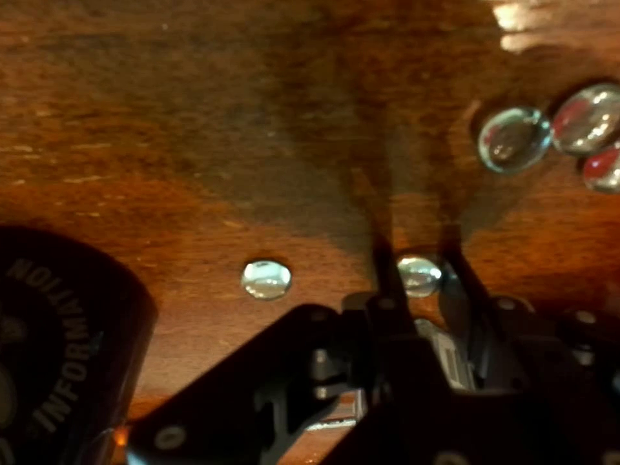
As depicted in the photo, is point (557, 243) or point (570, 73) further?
point (557, 243)

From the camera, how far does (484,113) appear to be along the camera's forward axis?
127mm

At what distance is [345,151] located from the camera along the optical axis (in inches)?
5.40

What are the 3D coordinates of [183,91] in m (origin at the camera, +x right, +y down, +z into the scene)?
(-0.033, -0.037, 0.126)

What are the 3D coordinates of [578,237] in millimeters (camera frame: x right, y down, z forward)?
(92, 2, 158)

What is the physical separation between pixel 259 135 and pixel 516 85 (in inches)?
2.75

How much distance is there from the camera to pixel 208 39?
0.381 ft

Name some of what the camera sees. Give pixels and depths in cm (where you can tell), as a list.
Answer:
- black mug (24, 348): 13.8 cm
- clear glass bead (418, 276)

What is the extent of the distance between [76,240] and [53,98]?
0.184 ft

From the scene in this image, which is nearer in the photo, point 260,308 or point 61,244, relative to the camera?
point 61,244

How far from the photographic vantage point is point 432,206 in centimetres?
15.1

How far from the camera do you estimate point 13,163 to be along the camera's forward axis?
14.5 centimetres

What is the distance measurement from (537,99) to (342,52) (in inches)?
2.09

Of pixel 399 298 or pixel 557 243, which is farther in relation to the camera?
pixel 557 243

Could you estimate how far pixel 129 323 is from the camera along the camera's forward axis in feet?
0.564

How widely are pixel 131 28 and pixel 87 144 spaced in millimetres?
40

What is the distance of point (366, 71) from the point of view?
12.0 cm

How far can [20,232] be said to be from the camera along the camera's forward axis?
163 mm
